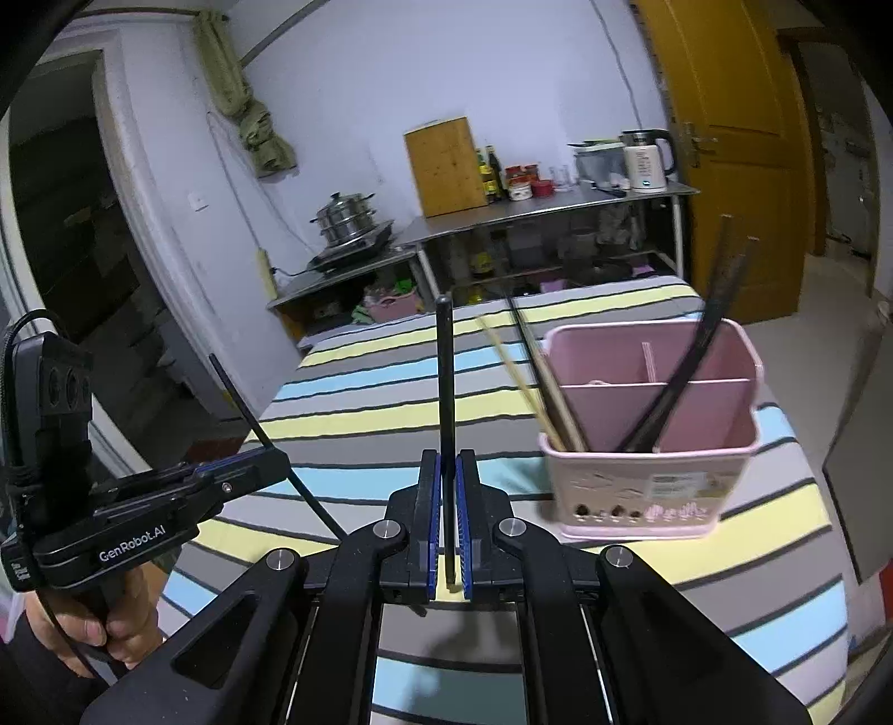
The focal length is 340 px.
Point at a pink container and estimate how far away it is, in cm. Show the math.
Pixel: (392, 308)
Endpoints: (369, 314), (421, 300)
Apparent size = √((421 − 369)² + (314 − 300)²) = 54 px
Physical size ≈ 22.6 cm
Depth = focal length × physical size ÷ apparent size = 340 × 22.6 ÷ 54 = 142.3 cm
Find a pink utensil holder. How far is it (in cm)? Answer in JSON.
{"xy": [612, 368], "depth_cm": 24.6}
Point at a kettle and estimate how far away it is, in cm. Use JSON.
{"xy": [646, 169], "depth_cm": 88.8}
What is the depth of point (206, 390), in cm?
177.7
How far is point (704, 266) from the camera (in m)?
1.117
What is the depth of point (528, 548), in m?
0.072
